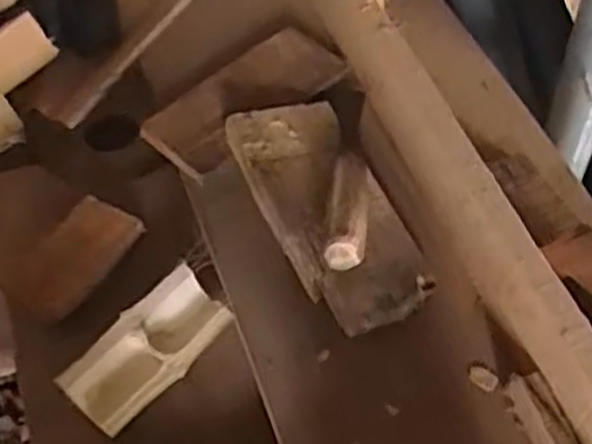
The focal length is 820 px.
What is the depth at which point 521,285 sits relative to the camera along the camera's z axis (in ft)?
1.828

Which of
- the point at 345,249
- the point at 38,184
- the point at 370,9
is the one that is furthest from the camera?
the point at 38,184

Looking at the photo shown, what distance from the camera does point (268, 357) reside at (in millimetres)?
611

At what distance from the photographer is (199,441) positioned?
629 millimetres

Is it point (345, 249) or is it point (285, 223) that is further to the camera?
point (285, 223)

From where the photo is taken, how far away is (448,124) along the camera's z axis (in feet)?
2.106

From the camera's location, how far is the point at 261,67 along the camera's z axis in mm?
767

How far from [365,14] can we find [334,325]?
0.937ft

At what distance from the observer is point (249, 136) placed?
0.695m

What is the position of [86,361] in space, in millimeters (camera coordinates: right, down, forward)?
(-155, 103, 616)

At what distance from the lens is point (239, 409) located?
2.083 feet

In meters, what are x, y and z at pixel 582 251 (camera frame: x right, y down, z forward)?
(0.247, 0.026, 0.699)

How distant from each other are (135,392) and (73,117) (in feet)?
0.916

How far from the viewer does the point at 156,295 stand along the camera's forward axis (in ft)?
2.096

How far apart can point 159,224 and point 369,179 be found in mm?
186

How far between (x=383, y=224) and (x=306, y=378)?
140 mm

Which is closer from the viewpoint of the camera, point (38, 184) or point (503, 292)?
point (503, 292)

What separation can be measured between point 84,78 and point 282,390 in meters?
0.375

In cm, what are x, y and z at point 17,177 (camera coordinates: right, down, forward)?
(-26.5, -4.3, 79.7)

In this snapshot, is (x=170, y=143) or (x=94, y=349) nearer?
(x=94, y=349)

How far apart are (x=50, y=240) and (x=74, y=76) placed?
177 mm

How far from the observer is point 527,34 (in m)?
1.138

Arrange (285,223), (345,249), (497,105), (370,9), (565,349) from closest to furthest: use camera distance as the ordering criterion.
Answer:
(565,349), (345,249), (285,223), (370,9), (497,105)
